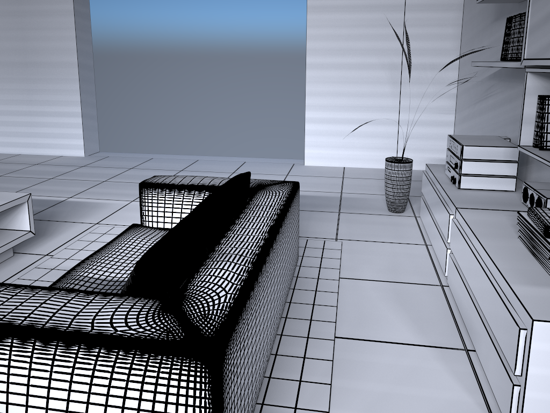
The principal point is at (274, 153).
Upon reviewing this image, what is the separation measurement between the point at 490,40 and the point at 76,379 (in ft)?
12.9

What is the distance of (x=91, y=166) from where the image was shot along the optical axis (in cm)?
554

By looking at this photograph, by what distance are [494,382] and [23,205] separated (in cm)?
275

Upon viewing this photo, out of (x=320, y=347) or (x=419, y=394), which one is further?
(x=320, y=347)

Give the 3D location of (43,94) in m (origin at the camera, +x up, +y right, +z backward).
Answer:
(0.75, -2.95, -6.03)

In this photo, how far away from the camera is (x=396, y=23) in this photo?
517 centimetres

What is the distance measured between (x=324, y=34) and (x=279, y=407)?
430 centimetres

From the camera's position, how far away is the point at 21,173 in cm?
516

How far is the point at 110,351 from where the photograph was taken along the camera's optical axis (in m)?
1.16

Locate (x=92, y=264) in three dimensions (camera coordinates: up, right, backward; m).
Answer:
(-0.50, -0.82, -2.13)

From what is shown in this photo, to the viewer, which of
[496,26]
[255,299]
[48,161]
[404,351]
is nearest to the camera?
[255,299]

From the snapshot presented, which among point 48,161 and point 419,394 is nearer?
point 419,394

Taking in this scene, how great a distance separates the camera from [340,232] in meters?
3.44

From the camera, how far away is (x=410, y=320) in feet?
7.43

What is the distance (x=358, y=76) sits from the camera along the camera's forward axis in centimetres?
534

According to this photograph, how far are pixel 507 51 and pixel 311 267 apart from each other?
1.74m

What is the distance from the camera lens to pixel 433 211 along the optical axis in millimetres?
3075

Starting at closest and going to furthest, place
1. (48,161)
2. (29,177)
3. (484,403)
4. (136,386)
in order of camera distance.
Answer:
(136,386)
(484,403)
(29,177)
(48,161)

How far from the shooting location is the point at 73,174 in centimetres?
515

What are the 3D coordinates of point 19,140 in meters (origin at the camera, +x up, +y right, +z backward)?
(0.18, -3.36, -6.21)

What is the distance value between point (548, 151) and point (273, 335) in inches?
60.3

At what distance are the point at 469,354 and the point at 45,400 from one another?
5.35ft
